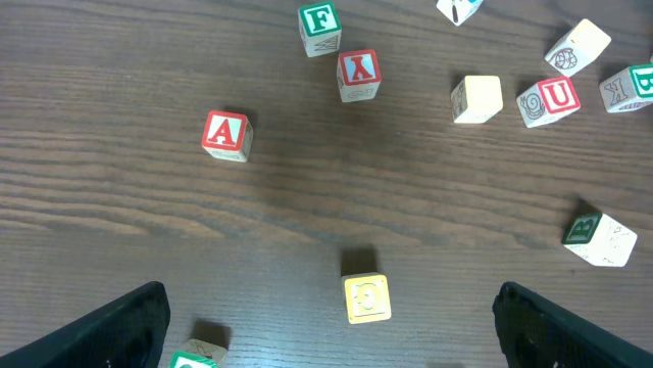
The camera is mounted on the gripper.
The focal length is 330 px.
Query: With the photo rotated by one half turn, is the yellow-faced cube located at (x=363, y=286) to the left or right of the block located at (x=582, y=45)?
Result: right
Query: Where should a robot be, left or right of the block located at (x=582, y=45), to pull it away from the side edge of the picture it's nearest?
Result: left
